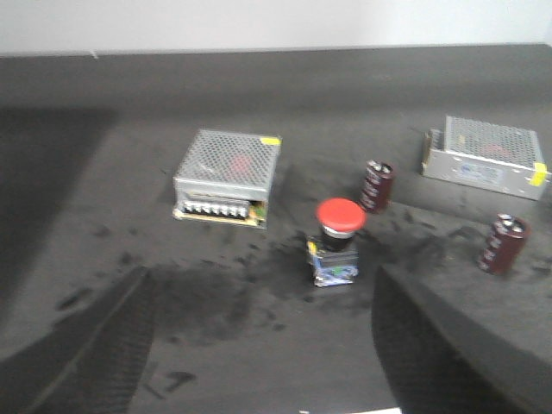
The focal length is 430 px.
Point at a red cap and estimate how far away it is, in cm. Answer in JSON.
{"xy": [340, 215], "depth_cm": 35.0}
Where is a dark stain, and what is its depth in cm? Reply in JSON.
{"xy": [84, 292], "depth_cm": 37.4}
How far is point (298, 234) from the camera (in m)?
0.439
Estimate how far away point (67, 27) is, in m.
0.811
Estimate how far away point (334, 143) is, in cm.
58.6
